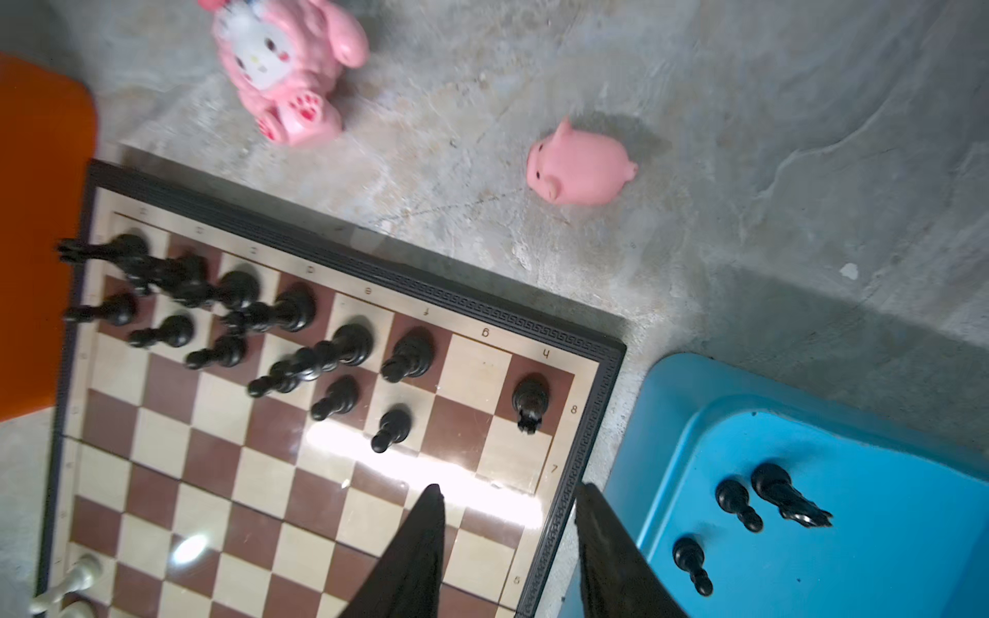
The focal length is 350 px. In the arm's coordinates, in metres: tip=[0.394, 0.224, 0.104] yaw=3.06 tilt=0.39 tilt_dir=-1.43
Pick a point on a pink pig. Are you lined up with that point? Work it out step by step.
Pink pig: at (578, 166)
Spot straight below the gripper: (515, 421)
Gap right in the image ≈ 0.026 m
Gap up in the image ≈ 0.100 m
Image right, in the arm's axes = (cos(yaw), sin(yaw)) = (cos(3.06), sin(3.06)) = (-0.997, 0.082)
Image up, in the arm's axes = (-sin(yaw), cos(yaw)) = (-0.082, -0.997)
Move = gap right · image right + gap up · image up = 0.026 · (-0.997, 0.082) + 0.100 · (-0.082, -0.997) = (-0.034, -0.098) m
Goal = tip + move = (0.394, 0.224) + (-0.034, -0.098) = (0.360, 0.126) m
Length of the move = √((-0.034)² + (-0.098)²) = 0.104 m
Lined up (within 0.02 m)? 0.104 ≥ 0.02, so no
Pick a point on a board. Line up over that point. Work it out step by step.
Board: at (235, 507)
Spot straight below the gripper: (515, 421)
Gap right in the image ≈ -0.157 m
Gap up in the image ≈ -0.064 m
Image right, in the arm's axes = (cos(yaw), sin(yaw)) = (cos(3.06), sin(3.06)) = (-0.997, 0.082)
Image up, in the arm's axes = (-sin(yaw), cos(yaw)) = (-0.082, -0.997)
Move = gap right · image right + gap up · image up = -0.157 · (-0.997, 0.082) + (-0.064) · (-0.082, -0.997) = (0.162, 0.051) m
Goal = tip + move = (0.394, 0.224) + (0.162, 0.051) = (0.556, 0.275) m
Length of the move = √(0.162² + 0.051²) = 0.170 m
Lined up before the move (within 0.02 m)? 0.170 ≥ 0.02, so no
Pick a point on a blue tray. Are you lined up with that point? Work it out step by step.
Blue tray: at (901, 556)
Spot straight below the gripper: (515, 421)
Gap right in the image ≈ 0.198 m
Gap up in the image ≈ -0.080 m
Image right, in the arm's axes = (cos(yaw), sin(yaw)) = (cos(3.06), sin(3.06)) = (-0.997, 0.082)
Image up, in the arm's axes = (-sin(yaw), cos(yaw)) = (-0.082, -0.997)
Move = gap right · image right + gap up · image up = 0.198 · (-0.997, 0.082) + (-0.080) · (-0.082, -0.997) = (-0.191, 0.096) m
Goal = tip + move = (0.394, 0.224) + (-0.191, 0.096) = (0.203, 0.320) m
Length of the move = √((-0.191)² + 0.096²) = 0.214 m
Lined up (within 0.02 m)? 0.214 ≥ 0.02, so no
